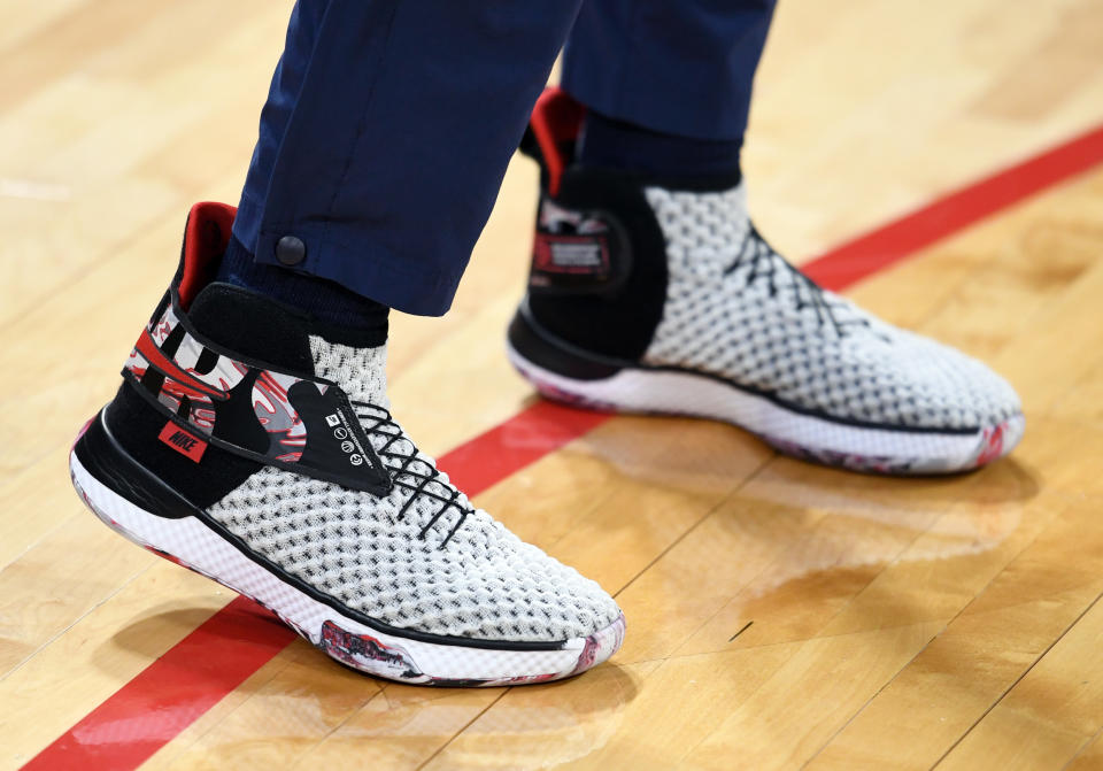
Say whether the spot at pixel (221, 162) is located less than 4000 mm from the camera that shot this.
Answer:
yes
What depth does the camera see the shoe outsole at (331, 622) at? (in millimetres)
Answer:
1093
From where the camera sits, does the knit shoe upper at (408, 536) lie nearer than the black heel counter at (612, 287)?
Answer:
yes
